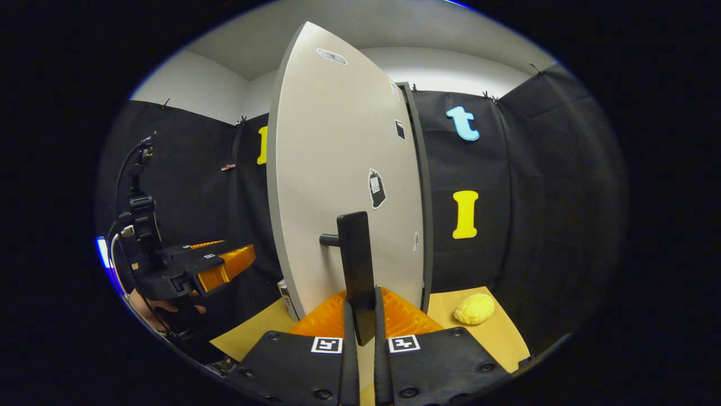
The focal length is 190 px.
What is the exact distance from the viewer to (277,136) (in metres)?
0.10

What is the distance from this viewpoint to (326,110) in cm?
14.1

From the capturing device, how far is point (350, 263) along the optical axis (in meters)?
0.12

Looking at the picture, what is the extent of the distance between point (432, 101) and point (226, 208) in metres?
1.45

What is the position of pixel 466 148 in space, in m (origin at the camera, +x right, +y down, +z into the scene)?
(0.642, -0.409, 0.919)

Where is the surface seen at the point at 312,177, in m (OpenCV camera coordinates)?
(-0.036, -0.025, 0.130)

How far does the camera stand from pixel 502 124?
85.3 cm

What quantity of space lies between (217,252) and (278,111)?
3.293 feet

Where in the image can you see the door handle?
[356,265]

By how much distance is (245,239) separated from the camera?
2.508ft

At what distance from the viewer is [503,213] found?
0.86 metres

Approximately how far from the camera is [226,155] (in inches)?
30.53

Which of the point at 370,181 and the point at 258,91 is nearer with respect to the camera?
the point at 370,181

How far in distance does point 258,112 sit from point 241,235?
0.91m

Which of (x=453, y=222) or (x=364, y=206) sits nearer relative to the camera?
(x=364, y=206)

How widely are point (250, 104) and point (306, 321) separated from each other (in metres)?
1.44

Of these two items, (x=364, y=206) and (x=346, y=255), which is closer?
(x=346, y=255)

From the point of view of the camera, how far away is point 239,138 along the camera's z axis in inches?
31.64
